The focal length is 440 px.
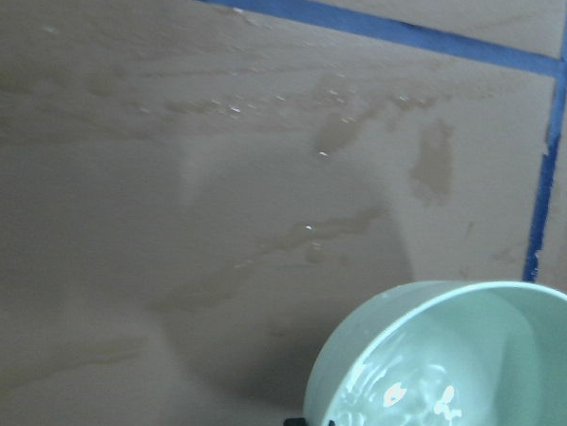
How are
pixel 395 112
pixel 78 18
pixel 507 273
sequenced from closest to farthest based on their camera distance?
pixel 78 18
pixel 395 112
pixel 507 273

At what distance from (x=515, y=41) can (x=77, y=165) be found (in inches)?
8.65

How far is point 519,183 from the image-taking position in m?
0.242

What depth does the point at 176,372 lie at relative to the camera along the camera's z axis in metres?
0.194

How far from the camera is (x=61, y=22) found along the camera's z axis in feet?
0.533

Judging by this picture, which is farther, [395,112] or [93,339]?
[395,112]

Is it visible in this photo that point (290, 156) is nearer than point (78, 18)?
No

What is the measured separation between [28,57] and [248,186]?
0.317 feet

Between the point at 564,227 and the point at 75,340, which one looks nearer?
the point at 75,340

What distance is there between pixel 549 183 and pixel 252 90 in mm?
177

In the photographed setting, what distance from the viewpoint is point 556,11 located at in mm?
235

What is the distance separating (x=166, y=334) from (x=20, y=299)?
59mm

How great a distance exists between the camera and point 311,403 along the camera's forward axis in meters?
0.159

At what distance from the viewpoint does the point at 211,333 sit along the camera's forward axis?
19.7 centimetres

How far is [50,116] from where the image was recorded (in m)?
0.166

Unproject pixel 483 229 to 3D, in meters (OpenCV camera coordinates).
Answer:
(0.107, 0.009, 0.238)

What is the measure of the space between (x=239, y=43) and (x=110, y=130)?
0.210 ft

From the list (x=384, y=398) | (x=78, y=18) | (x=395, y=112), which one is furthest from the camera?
(x=395, y=112)

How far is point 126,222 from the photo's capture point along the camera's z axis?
0.589ft

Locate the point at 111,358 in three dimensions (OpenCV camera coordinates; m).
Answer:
(-0.072, 0.061, 0.185)

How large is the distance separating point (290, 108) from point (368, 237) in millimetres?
72

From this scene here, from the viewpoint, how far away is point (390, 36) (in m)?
0.206

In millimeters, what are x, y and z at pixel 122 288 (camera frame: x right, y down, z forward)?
(-66, 31, 183)
